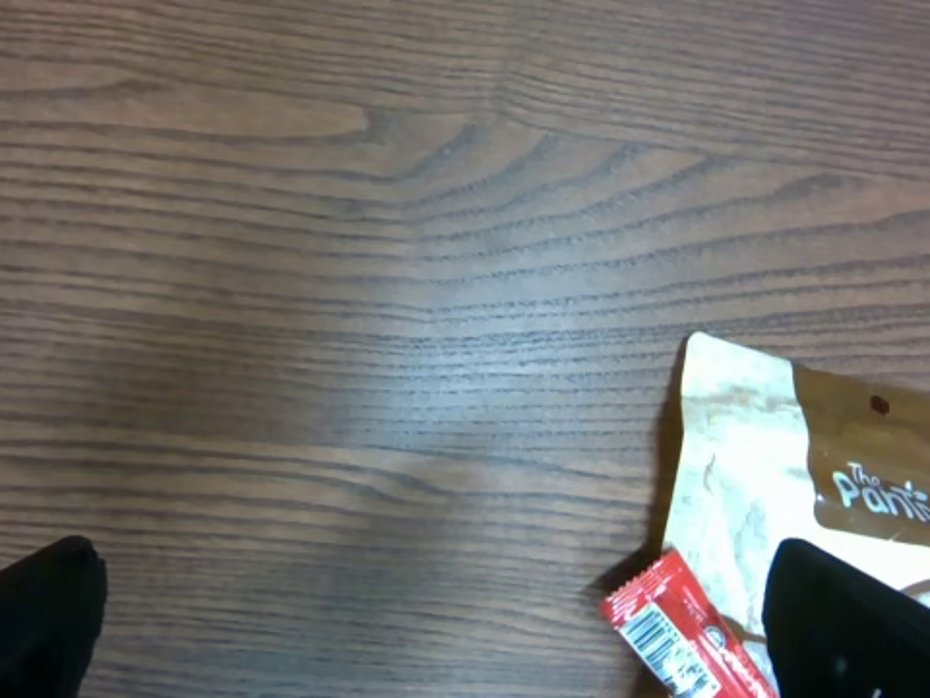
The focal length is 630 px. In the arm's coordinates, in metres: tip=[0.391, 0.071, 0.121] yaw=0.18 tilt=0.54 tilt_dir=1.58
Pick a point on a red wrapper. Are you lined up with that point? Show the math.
Red wrapper: pixel (663, 613)
Going straight down, the gripper lands at: (385, 474)
Offset right in the image ~ 0.094 m
Offset up in the image ~ -0.046 m
Image right, in the arm's axes = (cos(yaw), sin(yaw)) = (cos(0.18), sin(0.18)) = (0.984, 0.179)
Image up, in the arm's axes = (-sin(yaw), cos(yaw)) = (-0.179, 0.984)
Move = offset right * image right + offset up * image up = 0.094 * (0.984, 0.179) + (-0.046) * (-0.179, 0.984) = (0.101, -0.028) m
New position = tip + move = (0.391, 0.071) + (0.101, -0.028) = (0.492, 0.043) m
Length of the move = sqrt(0.101**2 + (-0.028)**2) = 0.105 m
Lined up (within 0.02 m)? 0.105 >= 0.02, so no
